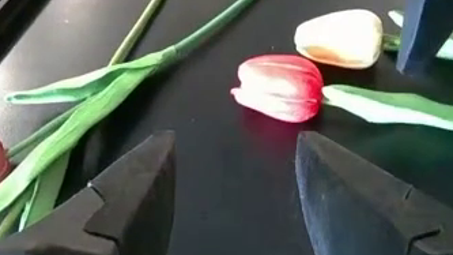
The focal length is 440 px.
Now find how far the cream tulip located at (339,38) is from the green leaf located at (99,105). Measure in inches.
5.4 inches
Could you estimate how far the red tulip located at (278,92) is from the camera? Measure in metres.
0.220 metres
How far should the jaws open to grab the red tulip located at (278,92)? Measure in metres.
0.043 metres
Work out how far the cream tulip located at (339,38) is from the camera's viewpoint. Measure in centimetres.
23.1 centimetres
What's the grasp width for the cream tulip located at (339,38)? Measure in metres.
0.029 metres
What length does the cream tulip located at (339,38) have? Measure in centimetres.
4.5 centimetres
